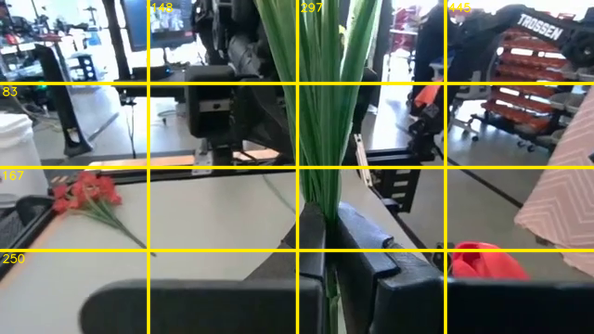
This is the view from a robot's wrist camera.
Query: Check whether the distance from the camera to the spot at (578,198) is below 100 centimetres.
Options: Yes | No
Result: No
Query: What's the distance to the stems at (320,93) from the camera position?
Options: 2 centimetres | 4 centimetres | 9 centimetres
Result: 9 centimetres
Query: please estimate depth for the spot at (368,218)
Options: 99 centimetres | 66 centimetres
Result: 66 centimetres
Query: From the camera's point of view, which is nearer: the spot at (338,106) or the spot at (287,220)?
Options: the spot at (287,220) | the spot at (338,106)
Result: the spot at (338,106)
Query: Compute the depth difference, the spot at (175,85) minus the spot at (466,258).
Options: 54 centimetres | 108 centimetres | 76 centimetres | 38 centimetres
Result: 108 centimetres
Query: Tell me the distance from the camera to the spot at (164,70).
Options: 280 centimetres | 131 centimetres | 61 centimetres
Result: 131 centimetres
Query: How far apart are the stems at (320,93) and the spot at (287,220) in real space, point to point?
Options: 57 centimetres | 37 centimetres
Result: 57 centimetres
